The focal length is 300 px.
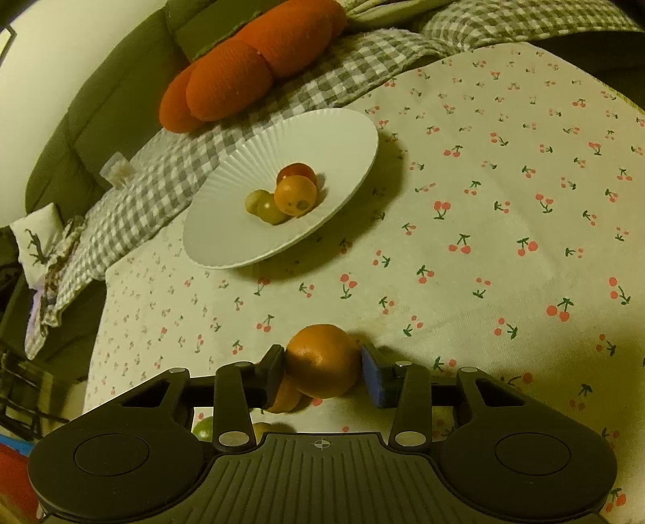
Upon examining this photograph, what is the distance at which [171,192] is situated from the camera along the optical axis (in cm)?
41.1

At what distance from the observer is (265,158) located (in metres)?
0.32

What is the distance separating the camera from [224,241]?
0.882ft

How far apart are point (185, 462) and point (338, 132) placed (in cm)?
29.2

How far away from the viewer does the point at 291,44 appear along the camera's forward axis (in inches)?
11.87

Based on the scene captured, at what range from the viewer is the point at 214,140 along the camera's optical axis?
1.274 ft

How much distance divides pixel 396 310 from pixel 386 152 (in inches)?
6.42

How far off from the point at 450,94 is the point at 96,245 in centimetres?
65.0

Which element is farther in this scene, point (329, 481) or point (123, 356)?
point (123, 356)

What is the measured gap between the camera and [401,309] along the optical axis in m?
0.18

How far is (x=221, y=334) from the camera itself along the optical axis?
0.24 metres

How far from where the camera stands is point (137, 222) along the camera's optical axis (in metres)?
0.44

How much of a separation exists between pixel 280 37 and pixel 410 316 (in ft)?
1.23

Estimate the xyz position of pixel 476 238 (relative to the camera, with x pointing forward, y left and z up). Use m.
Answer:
(0.173, -0.097, 0.025)

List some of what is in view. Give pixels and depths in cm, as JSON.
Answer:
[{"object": "orange", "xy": [322, 359], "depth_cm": 12.8}]

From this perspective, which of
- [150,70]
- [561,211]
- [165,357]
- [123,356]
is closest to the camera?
[561,211]

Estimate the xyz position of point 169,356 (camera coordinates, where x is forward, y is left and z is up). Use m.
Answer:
(0.272, 0.157, -0.080)

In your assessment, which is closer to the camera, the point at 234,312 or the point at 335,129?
the point at 234,312
